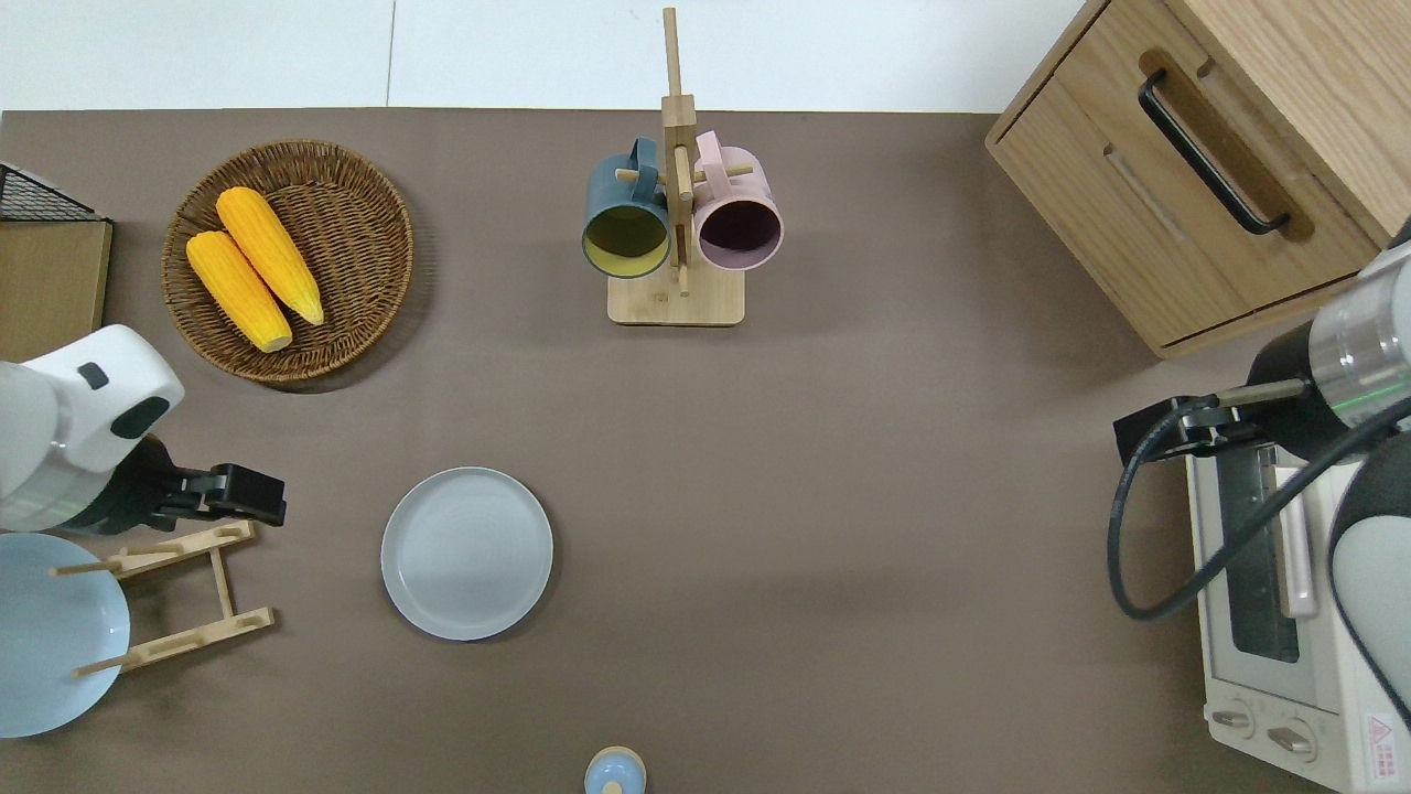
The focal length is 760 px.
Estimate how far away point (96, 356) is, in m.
0.458
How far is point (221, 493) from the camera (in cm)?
52.4
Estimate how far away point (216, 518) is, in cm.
55.8
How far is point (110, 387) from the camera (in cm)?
44.8
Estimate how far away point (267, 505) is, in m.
0.563
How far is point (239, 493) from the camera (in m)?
0.537
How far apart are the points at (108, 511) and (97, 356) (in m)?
0.098
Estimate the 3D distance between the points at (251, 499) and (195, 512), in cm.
4.1
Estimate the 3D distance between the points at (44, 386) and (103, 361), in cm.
3.5
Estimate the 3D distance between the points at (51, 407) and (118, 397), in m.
0.030
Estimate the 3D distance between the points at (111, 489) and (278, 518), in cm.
14.7
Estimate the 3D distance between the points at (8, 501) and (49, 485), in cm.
1.8
